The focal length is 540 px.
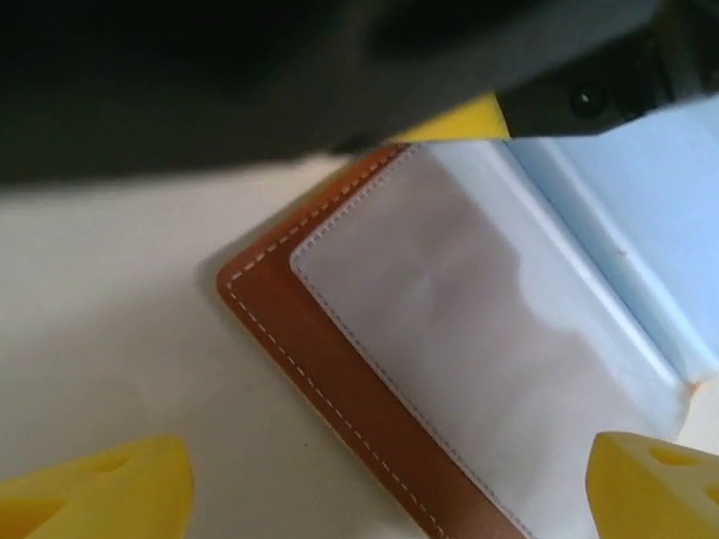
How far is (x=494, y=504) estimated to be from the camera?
0.13 meters

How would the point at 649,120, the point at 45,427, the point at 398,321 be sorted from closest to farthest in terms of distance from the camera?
1. the point at 45,427
2. the point at 398,321
3. the point at 649,120

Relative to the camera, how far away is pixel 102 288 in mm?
108

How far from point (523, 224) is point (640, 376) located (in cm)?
5.4

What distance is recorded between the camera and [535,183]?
13.8 centimetres

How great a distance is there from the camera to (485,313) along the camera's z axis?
132 millimetres

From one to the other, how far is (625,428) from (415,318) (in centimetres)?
6.8

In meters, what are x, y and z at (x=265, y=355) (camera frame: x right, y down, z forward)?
(-0.020, 0.018, 0.117)

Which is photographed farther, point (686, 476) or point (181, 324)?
point (181, 324)

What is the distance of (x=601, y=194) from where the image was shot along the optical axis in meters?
0.14

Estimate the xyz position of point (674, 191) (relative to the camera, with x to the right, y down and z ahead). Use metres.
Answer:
(0.090, -0.022, 0.150)

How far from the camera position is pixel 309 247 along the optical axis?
12.1 centimetres

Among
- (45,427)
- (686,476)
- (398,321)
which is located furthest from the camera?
(398,321)

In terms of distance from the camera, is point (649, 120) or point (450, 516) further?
point (649, 120)

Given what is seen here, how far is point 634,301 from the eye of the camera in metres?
0.14

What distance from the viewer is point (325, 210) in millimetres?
122

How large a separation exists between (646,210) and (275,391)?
0.11 metres

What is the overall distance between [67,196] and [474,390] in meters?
0.10

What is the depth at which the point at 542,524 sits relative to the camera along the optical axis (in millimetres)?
134

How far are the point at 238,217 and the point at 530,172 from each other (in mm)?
75

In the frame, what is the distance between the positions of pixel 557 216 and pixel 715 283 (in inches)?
2.18

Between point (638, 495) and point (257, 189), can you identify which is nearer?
point (638, 495)

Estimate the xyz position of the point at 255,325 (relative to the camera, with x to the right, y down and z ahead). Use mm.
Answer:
(-22, 12, 116)
